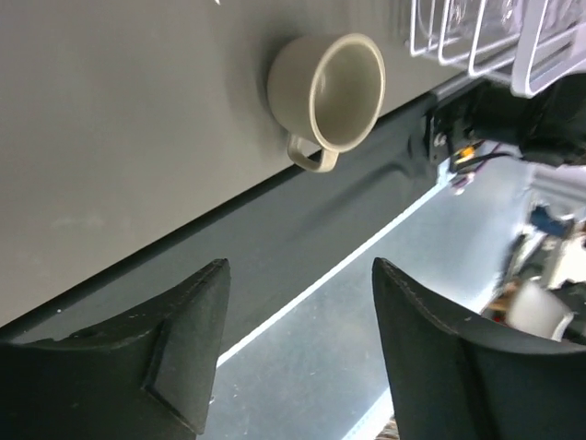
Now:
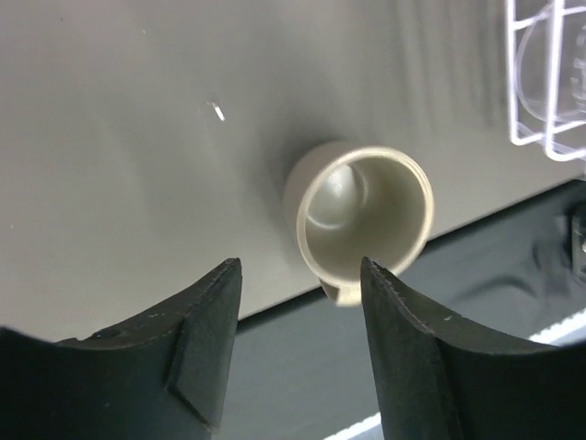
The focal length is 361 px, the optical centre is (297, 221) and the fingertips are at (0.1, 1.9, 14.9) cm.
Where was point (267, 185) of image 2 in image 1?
[250, 73]
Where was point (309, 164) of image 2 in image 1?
[302, 51]
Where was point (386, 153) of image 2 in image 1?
[362, 40]
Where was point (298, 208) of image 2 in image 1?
[310, 86]
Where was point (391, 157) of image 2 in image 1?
[364, 44]
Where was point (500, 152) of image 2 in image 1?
[396, 65]
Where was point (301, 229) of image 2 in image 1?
[312, 106]
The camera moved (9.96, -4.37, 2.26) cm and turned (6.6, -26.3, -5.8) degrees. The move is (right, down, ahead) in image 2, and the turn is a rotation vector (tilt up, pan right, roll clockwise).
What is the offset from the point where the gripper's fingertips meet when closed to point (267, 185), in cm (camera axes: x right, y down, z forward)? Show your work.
In image 1: (250, 73)
Lens distortion: small
Without the rotation = (250, 73) rotated by (-6.6, 26.3, 5.8) degrees = (433, 118)
Disparity in x = 433 - 267 = 166 px
Pixels from centre = 433 - 297 = 136 px
Depth = (focal length * move right - pixels from centre * move ahead) / disparity = (361 * 9.96 - 136 * 2.26) / 166 = (3595.56 - 307.36) / 166 = 3288.2 / 166 = 19.8 cm
Right of the camera = (x - centre x) * depth / focal length = (267 - 297) * 19.8 / 361 = -1.6 cm
Down from the camera = (y - centre y) * depth / focal length = (185 - 221) * 19.8 / 361 = -2.0 cm
From the fingertips = (right, down, depth) - fingertips = (-1.6, -2.0, 19.8) - (0.1, 1.9, 14.9) = (-1.7, -3.9, 4.9) cm
Between the fingers? no
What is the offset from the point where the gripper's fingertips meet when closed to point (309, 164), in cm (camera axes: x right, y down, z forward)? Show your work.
In image 1: (302, 51)
Lens distortion: small
Without the rotation = (302, 51) rotated by (-6.6, 26.3, 5.8) degrees = (494, 92)
Disparity in x = 494 - 309 = 185 px
Pixels from centre = 494 - 297 = 197 px
Depth = (focal length * move right - pixels from centre * move ahead) / disparity = (361 * 9.96 - 197 * 2.26) / 185 = (3595.56 - 445.22) / 185 = 3150.34 / 185 = 17.0 cm
Right of the camera = (x - centre x) * depth / focal length = (309 - 297) * 17.0 / 361 = 0.6 cm
Down from the camera = (y - centre y) * depth / focal length = (164 - 221) * 17.0 / 361 = -2.7 cm
From the fingertips = (right, down, depth) - fingertips = (0.6, -2.7, 17.0) - (0.1, 1.9, 14.9) = (0.5, -4.6, 2.1) cm
Between the fingers? no
